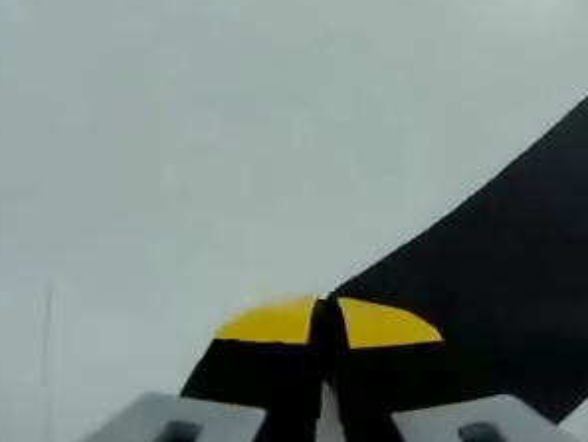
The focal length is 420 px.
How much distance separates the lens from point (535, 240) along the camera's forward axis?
0.524 ft

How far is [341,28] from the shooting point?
259mm

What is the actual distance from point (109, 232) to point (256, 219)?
7.5 centimetres

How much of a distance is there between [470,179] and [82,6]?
1.181 ft

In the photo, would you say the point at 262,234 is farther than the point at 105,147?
No

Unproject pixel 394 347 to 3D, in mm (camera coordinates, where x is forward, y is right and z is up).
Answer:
(92, 22, -30)

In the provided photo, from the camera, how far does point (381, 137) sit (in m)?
0.207

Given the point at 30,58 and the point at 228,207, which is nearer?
the point at 228,207

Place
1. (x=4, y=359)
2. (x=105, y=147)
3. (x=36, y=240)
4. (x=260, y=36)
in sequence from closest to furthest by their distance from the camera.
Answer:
1. (x=4, y=359)
2. (x=36, y=240)
3. (x=105, y=147)
4. (x=260, y=36)

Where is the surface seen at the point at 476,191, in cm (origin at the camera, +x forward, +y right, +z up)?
(18.2, 8.4, 1.1)

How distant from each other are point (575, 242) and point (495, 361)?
67 millimetres

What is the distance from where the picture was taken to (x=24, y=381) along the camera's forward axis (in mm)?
151

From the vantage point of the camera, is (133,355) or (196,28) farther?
(196,28)

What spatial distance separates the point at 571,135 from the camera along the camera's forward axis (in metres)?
0.185

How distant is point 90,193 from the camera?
0.682 feet

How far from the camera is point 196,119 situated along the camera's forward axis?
0.226 metres

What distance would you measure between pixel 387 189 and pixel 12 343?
196 millimetres

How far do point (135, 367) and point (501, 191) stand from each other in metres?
0.177

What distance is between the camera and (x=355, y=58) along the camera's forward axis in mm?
242

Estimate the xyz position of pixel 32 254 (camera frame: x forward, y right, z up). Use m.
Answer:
(0.190, -0.137, -0.026)

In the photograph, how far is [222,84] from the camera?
0.789 feet

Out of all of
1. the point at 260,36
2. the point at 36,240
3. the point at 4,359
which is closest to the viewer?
the point at 4,359

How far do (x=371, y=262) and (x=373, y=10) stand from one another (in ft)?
0.634
